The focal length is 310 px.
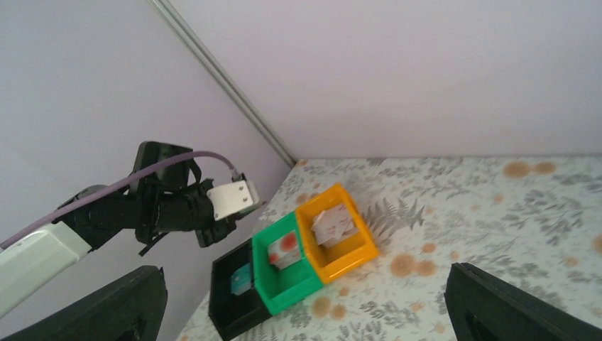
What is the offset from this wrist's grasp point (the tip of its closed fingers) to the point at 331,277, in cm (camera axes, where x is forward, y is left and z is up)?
(47.2, -5.2, -16.0)

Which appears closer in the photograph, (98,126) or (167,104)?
(98,126)

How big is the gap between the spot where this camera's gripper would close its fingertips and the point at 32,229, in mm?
391

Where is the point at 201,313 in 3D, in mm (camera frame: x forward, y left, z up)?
(750, 250, -347)

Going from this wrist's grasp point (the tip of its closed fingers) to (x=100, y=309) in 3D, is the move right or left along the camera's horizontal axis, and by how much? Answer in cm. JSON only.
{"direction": "left", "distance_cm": 4.8}

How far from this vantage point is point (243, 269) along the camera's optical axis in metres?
0.733

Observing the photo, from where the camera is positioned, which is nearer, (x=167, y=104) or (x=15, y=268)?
(x=15, y=268)

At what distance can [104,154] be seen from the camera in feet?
2.178

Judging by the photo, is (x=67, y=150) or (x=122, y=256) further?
(x=122, y=256)

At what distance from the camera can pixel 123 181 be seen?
1.233 feet

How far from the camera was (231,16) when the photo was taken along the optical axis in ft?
2.144

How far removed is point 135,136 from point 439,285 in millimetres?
697

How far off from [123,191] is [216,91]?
508mm

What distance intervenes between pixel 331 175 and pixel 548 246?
0.499 meters

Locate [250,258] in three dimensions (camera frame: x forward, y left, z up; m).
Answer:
(0.661, 0.113, -0.186)

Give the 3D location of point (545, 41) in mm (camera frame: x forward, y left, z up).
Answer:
(397, -320, 173)

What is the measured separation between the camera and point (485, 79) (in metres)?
0.477

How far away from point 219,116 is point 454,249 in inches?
25.88

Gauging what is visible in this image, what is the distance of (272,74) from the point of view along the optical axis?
736 mm

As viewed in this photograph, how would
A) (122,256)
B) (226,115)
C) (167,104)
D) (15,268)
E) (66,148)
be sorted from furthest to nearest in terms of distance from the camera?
(226,115) > (167,104) > (122,256) > (66,148) > (15,268)

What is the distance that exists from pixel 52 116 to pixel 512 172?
34.79 inches

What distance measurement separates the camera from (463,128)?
22.65 inches

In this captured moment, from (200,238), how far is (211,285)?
0.233m

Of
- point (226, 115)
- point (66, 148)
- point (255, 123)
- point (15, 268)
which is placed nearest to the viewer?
point (15, 268)

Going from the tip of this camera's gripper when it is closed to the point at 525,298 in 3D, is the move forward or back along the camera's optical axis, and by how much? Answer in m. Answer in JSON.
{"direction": "back", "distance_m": 0.028}

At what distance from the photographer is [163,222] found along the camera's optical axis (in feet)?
1.351

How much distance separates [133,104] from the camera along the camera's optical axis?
27.58 inches
